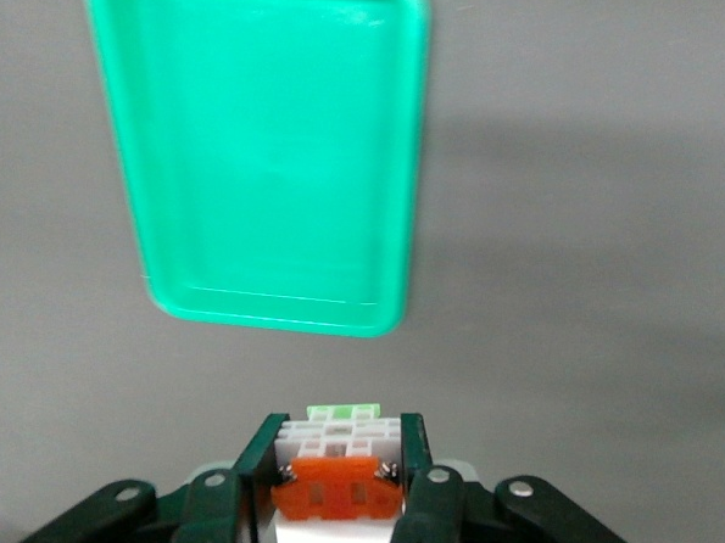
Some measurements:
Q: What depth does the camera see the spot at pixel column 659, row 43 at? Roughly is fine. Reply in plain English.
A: As far as I can tell, the spot at pixel column 659, row 43 is 36 cm from the camera.
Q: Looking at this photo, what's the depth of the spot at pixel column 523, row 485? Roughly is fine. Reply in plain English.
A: Looking through the camera, the spot at pixel column 523, row 485 is about 11 cm away.
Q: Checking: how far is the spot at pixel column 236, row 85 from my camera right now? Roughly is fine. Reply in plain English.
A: The distance from the camera to the spot at pixel column 236, row 85 is 42 cm.
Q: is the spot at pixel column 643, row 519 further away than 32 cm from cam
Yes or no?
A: Yes.
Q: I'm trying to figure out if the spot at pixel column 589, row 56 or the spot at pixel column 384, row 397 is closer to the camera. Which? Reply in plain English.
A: From the camera's viewpoint, the closer of the spot at pixel column 589, row 56 and the spot at pixel column 384, row 397 is the spot at pixel column 589, row 56.
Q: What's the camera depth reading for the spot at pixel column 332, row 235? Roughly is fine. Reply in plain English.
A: From the lens, the spot at pixel column 332, row 235 is about 48 cm away.
